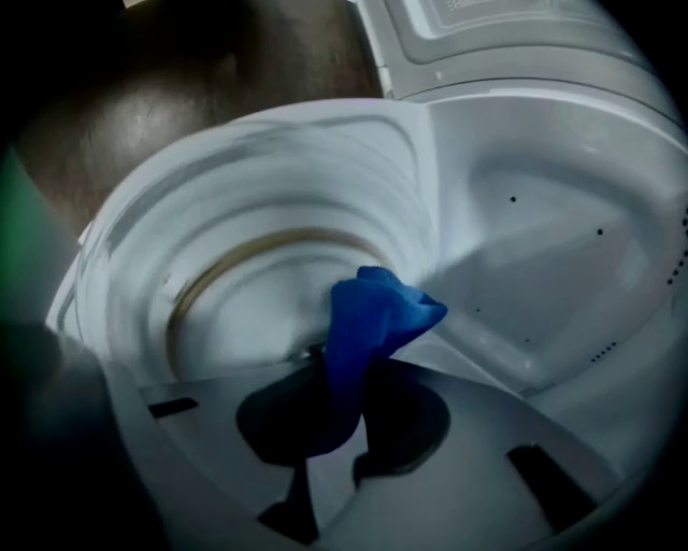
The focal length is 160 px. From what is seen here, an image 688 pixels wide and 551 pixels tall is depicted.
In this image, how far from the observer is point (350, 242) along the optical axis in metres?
0.089

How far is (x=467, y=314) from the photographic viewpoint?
0.170 metres

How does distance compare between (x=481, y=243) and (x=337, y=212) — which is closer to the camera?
(x=337, y=212)

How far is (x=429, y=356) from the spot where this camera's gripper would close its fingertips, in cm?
19.2

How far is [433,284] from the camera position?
0.165 meters

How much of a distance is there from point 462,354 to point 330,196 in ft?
0.870

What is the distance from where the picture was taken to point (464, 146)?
74 millimetres

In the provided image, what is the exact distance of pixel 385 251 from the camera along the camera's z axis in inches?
4.15

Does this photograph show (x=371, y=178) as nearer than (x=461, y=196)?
Yes

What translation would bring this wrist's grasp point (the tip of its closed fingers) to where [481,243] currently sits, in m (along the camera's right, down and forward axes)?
(0.123, -0.080, 0.008)

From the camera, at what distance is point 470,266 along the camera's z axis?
0.136 metres

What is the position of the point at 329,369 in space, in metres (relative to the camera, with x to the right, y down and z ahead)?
(-0.009, 0.052, 0.082)

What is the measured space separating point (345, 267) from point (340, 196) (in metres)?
0.041

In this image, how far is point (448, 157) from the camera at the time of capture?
0.286 feet

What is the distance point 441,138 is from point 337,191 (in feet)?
0.285

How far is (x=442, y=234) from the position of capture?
13.2 centimetres

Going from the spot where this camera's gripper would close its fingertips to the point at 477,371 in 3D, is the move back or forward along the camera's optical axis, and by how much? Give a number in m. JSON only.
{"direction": "forward", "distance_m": 0.066}

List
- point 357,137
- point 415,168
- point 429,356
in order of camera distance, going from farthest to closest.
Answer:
point 429,356, point 415,168, point 357,137

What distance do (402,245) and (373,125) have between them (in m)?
0.078

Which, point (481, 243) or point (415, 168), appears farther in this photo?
point (481, 243)

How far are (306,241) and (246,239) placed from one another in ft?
0.089

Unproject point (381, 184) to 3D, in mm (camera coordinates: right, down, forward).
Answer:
(19, -51, 83)

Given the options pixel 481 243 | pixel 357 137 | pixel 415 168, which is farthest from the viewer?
pixel 481 243

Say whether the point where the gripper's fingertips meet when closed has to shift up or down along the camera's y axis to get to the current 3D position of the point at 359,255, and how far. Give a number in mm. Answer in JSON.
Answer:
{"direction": "up", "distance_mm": 66}

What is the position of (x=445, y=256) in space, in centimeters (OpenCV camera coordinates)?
(9.7, -1.8, 14.4)

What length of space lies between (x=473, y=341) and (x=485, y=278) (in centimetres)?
10.4

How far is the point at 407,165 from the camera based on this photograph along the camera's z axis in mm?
86
